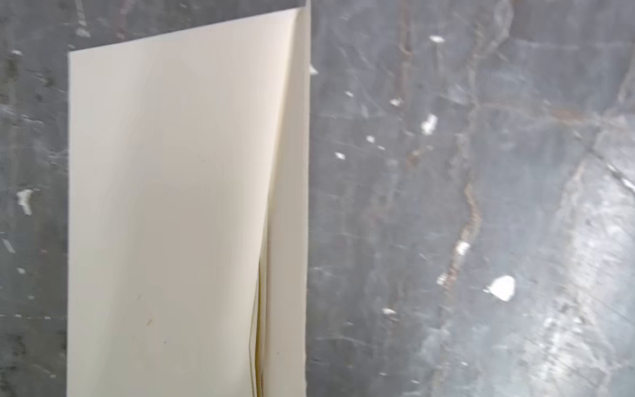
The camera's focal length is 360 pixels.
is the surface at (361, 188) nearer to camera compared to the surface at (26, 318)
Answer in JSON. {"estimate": true}
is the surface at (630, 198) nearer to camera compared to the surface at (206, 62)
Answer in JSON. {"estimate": true}
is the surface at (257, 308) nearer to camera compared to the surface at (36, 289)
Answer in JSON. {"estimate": true}
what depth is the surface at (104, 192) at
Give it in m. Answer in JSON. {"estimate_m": 0.139}
